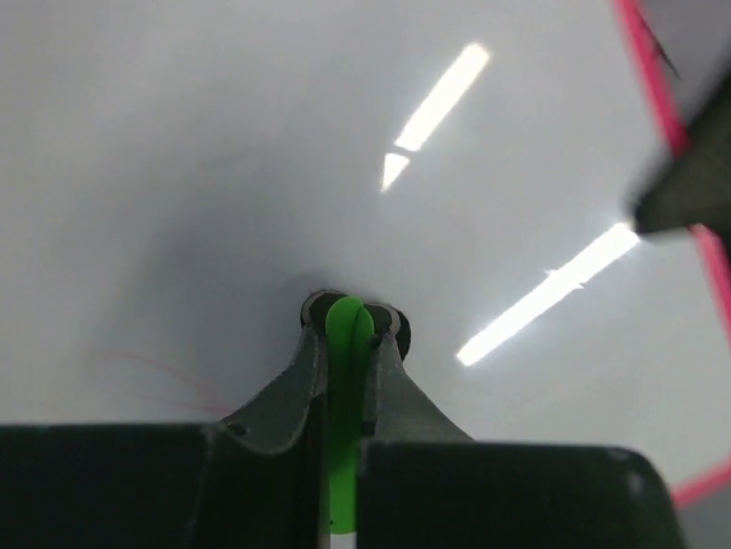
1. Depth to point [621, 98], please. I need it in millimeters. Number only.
150
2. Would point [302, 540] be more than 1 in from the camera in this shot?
Yes.
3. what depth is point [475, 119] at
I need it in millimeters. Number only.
155
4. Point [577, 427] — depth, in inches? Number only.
7.5
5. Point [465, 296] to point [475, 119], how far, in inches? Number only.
2.3
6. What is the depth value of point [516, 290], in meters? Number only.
0.172
